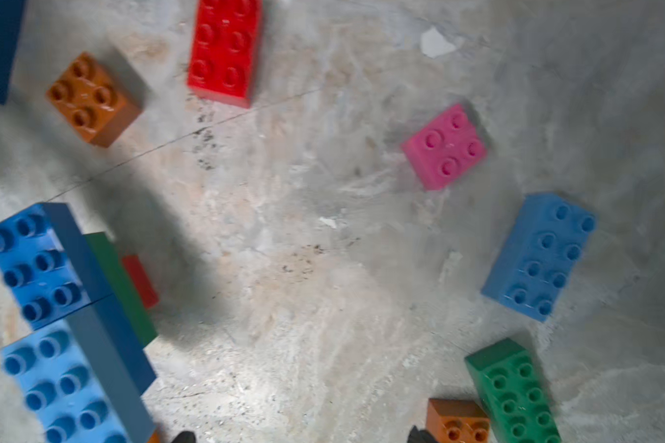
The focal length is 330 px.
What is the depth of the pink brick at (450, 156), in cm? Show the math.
Physical size ≈ 3.2 cm
Edges: (428, 124), (462, 174)
Apparent size = √((462 − 428)² + (174 − 124)²) = 60 px
Distance = focal length × physical size / apparent size = 330 × 3.2 / 60 = 17.6 cm
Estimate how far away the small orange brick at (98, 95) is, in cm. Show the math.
Physical size ≈ 3.1 cm
Edges: (69, 123), (115, 81)
Apparent size = √((115 − 69)² + (123 − 81)²) = 62 px
Distance = focal length × physical size / apparent size = 330 × 3.1 / 62 = 16.5 cm
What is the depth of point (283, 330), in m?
0.215
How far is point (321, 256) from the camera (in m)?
0.208
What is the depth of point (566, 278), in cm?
18.7
